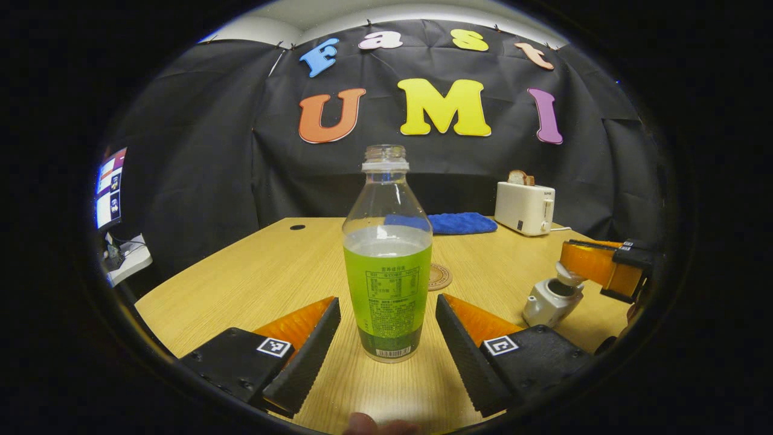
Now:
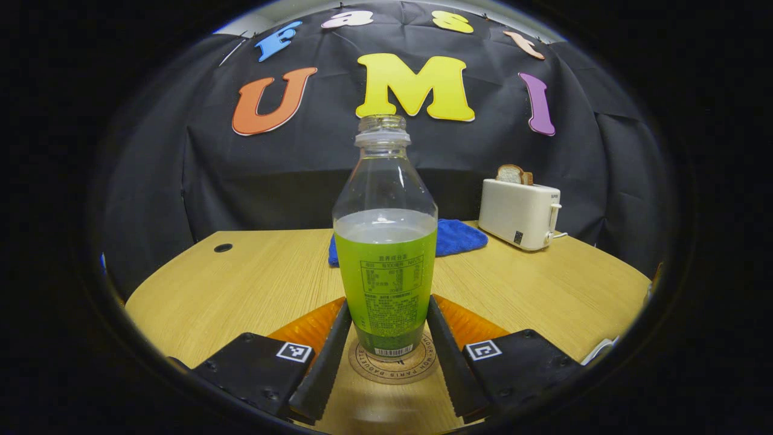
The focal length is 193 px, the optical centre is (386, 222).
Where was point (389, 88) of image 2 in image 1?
[424, 110]
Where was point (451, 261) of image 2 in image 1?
[468, 240]
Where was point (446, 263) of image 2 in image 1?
[465, 240]
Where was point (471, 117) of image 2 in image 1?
[488, 132]
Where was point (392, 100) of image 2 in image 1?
[427, 120]
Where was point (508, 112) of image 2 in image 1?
[519, 126]
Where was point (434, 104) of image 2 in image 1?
[459, 123]
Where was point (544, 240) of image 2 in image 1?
[540, 227]
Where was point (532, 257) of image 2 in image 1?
[532, 241]
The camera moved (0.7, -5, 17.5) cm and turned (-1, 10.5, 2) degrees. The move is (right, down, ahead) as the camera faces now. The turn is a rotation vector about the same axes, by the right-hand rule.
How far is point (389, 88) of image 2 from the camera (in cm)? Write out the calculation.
Same point in image 1: (424, 110)
Lens distortion: too large to triangulate
Depth by eye ~ 41.6 cm
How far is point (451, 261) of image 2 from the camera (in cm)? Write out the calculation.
Same point in image 1: (468, 240)
Lens distortion: too large to triangulate
Depth by eye ~ 31.7 cm
